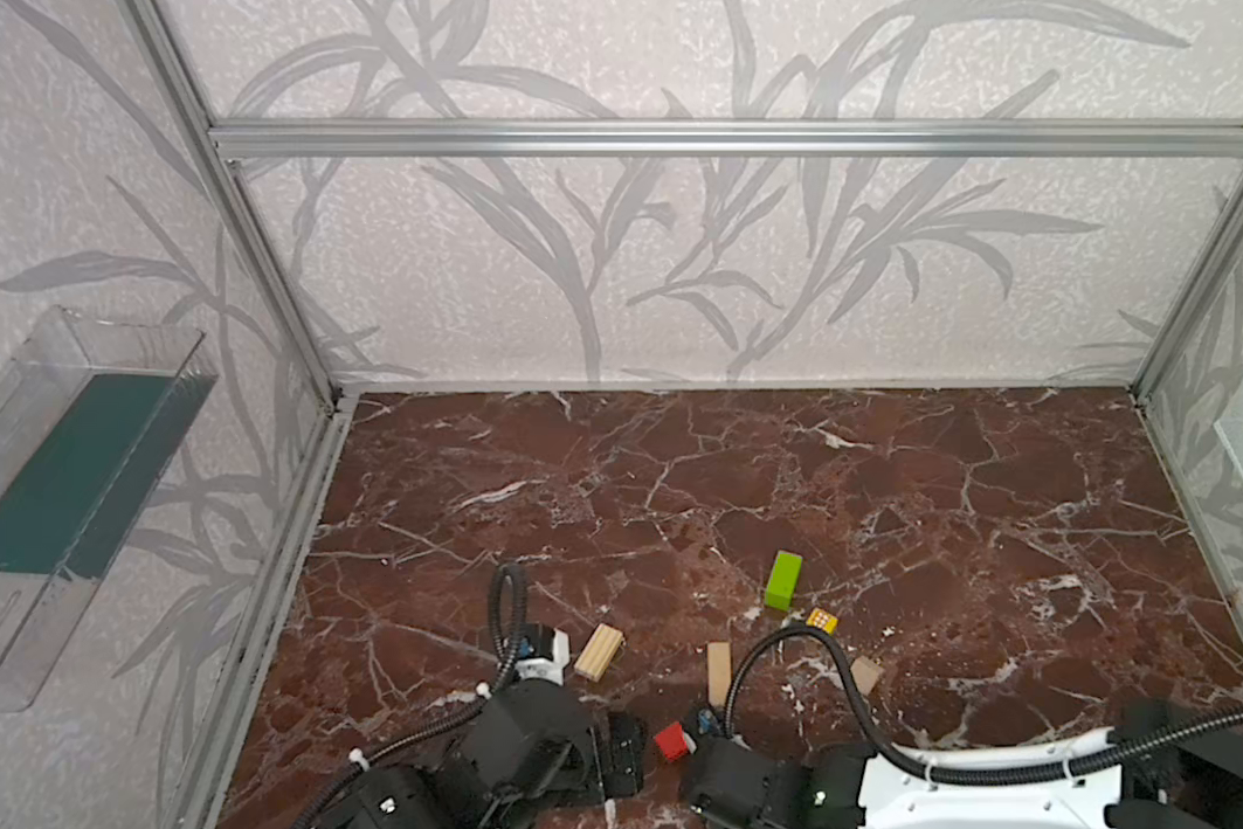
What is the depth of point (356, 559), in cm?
106.3
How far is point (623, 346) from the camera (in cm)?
123.1
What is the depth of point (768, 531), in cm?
108.8
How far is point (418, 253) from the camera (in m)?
1.106
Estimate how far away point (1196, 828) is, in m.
0.441
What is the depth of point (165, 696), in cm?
92.2
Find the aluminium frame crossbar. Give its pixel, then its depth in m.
(232, 138), 0.957 m
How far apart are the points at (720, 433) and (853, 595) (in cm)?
30.1
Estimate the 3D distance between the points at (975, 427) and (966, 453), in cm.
5.3
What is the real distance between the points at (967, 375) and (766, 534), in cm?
43.3
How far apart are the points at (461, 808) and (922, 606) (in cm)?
61.0
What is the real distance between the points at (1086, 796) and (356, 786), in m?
0.445
